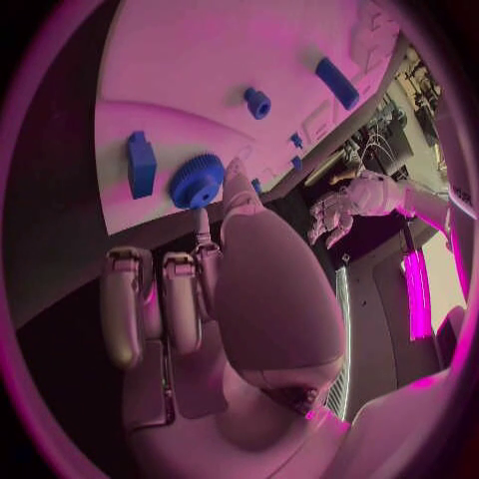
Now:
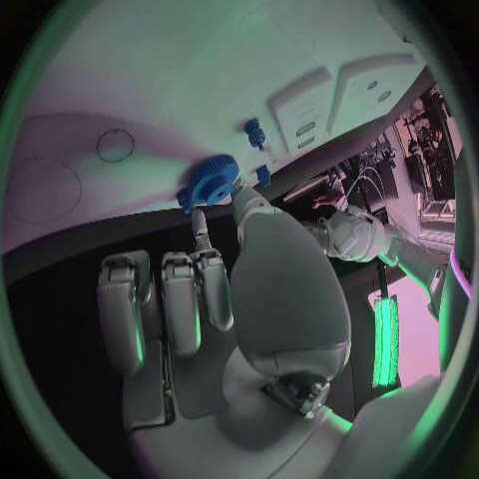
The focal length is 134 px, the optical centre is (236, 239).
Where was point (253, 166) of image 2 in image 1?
[290, 158]
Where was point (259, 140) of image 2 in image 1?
[300, 143]
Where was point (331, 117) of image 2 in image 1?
[335, 116]
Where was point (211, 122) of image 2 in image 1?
[279, 139]
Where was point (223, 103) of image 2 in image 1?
[285, 130]
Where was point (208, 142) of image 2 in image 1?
[275, 149]
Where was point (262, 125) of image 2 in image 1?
[299, 134]
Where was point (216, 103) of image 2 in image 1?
[283, 131]
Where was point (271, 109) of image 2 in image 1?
[304, 126]
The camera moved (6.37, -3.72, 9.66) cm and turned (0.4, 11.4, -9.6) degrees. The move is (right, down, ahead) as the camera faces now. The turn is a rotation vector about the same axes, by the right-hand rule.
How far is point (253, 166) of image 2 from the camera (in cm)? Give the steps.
Match in image 1: (290, 158)
Lens distortion: too large to triangulate
Estimated depth ≈ 18.4 cm
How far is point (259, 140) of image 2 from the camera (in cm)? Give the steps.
Match in image 1: (300, 143)
Lens distortion: too large to triangulate
Estimated depth ≈ 10.0 cm
